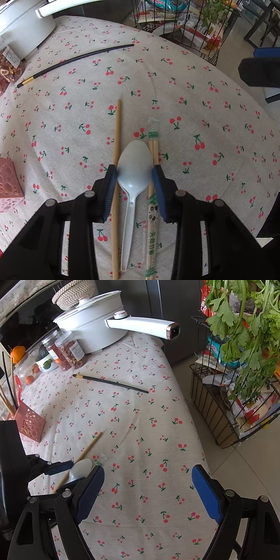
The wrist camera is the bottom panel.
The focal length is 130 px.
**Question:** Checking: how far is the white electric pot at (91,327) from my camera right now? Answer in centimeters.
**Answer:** 29.4 cm

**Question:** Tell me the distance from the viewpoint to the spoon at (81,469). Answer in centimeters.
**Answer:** 20.3 cm

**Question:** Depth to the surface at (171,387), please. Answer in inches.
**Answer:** 10.1 in

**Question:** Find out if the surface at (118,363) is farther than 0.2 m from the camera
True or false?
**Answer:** True

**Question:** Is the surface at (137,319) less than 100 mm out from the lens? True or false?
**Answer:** False

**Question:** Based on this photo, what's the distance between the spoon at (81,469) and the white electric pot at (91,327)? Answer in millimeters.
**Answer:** 363 mm

